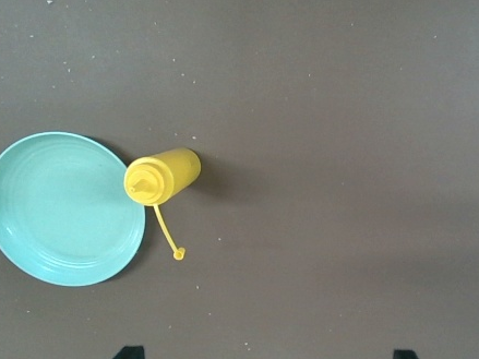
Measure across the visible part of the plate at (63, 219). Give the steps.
Physical size ~ 19.8 cm
Opposite edges: (29, 136), (95, 283)
Apparent size = sqrt((95 - 29)**2 + (283 - 136)**2) = 161 px
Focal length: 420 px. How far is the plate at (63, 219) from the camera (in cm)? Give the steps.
Distance = focal length * physical size / apparent size = 420 * 19.8 / 161 = 51.7 cm
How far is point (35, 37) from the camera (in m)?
0.501
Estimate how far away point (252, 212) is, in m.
0.554
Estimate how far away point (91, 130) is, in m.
0.526
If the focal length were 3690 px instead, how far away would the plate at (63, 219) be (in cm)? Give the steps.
Distance = focal length * physical size / apparent size = 3690 * 19.8 / 161 = 453.8 cm
